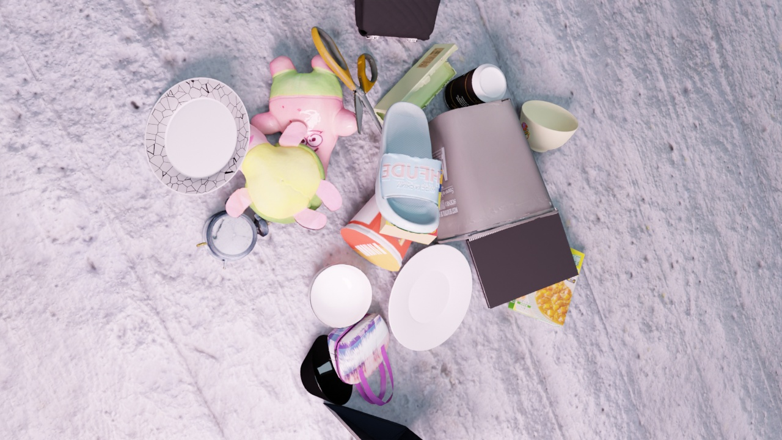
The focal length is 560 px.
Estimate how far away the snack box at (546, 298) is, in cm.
118.3
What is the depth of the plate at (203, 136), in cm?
89.9
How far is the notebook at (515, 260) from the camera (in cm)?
114.4
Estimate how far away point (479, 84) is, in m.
1.026
